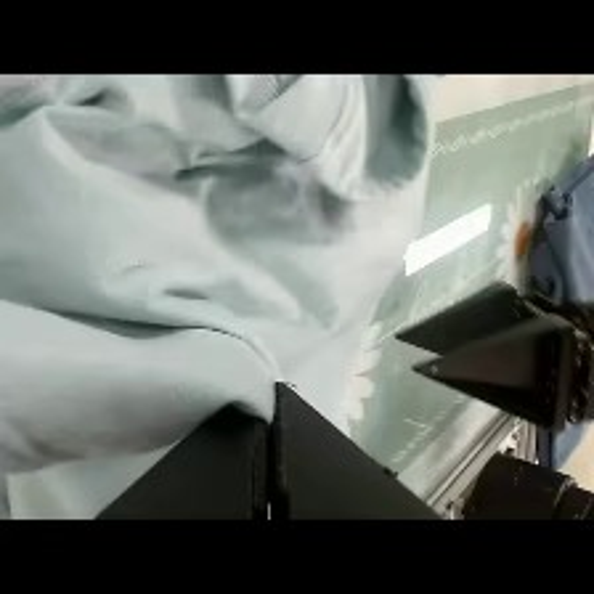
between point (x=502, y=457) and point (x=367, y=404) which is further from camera point (x=502, y=457)
